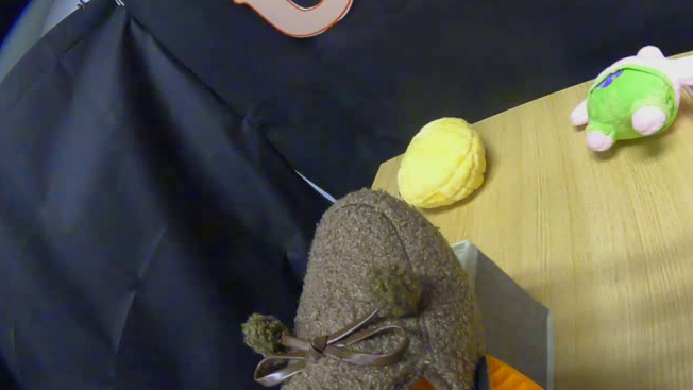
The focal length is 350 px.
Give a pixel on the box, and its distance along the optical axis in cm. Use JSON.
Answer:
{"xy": [510, 318], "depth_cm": 23.8}

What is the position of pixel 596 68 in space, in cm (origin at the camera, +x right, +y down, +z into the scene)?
(46.0, -30.3, 51.1)

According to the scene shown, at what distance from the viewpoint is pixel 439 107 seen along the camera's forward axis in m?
0.765

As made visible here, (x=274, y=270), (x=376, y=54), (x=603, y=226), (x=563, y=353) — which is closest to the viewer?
(x=563, y=353)

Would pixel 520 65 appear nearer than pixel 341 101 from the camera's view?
Yes

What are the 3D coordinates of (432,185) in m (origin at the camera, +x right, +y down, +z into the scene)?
(0.129, -0.017, 0.519)

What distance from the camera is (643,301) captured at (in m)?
0.224

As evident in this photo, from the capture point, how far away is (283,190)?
1.023 metres

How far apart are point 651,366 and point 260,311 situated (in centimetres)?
89.3

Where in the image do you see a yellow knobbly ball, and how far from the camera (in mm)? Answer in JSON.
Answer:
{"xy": [441, 162], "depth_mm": 511}

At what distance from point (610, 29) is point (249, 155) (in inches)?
37.54

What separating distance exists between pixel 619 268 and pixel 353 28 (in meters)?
0.732

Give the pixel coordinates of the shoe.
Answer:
(385,307)

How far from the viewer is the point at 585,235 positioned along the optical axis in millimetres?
330

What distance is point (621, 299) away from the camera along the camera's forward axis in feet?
0.805

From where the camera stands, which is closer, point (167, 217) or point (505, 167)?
point (505, 167)

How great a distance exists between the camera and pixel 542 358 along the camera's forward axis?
0.254m

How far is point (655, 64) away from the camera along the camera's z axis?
0.265 metres

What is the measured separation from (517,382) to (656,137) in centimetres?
44.3

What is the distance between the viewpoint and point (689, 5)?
30.1 cm
